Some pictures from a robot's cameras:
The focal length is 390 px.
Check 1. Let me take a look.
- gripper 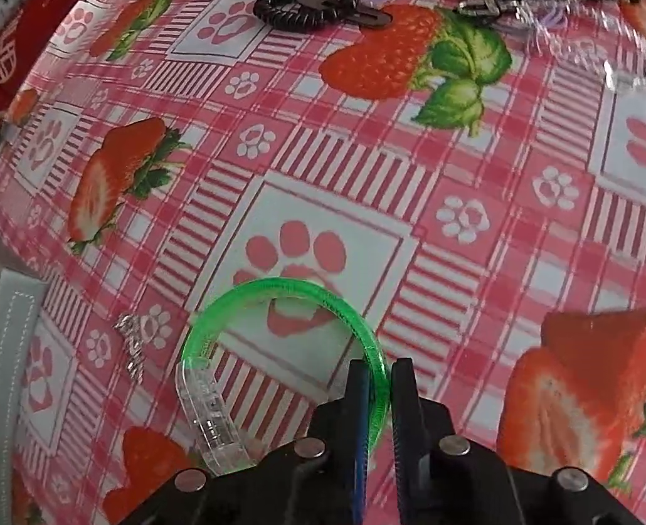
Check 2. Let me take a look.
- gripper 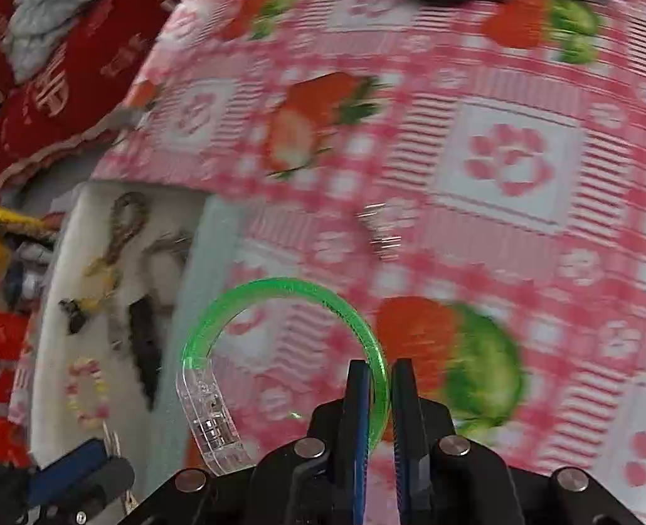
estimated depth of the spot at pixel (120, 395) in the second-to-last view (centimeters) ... 15.6
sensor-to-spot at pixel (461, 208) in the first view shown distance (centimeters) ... 13.6
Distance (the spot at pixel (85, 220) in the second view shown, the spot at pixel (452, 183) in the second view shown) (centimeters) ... 33.7
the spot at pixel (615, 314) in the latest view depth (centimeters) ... 14.1
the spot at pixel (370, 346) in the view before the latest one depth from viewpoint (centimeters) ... 12.2
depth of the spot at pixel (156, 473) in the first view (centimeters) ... 14.1
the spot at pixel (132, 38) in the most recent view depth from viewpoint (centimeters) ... 90.3
